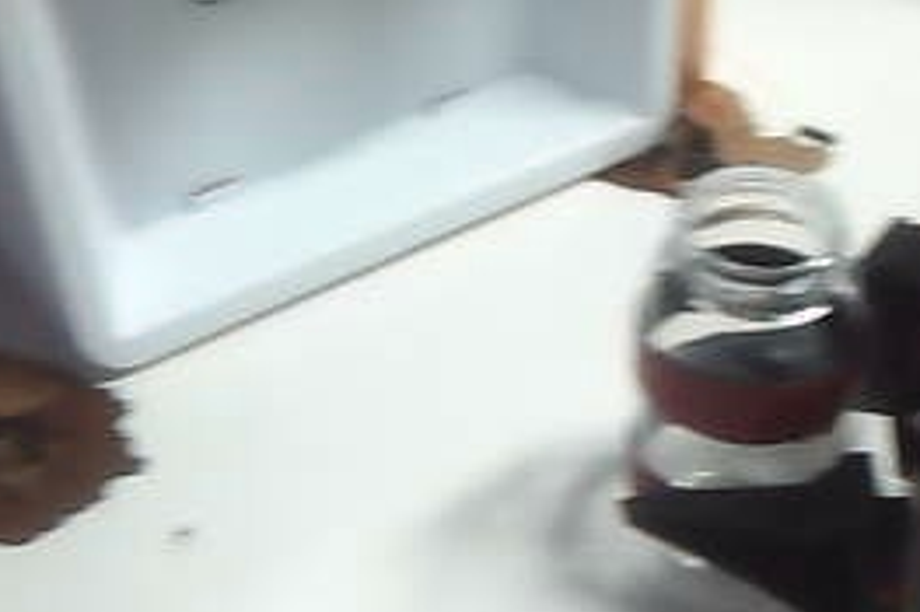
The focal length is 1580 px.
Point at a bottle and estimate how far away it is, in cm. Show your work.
Position in the image: (757, 340)
Edge pixels: (741, 484), (763, 170)
Size in pixels = √((763 − 741)² + (484 − 170)²) = 315 px
Physical size ≈ 8.3 cm
Distance = focal length × physical size / size in pixels = 1580 × 8.3 / 315 = 41.6 cm
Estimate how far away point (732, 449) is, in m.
0.42
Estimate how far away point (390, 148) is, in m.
0.60
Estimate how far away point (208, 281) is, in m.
0.55
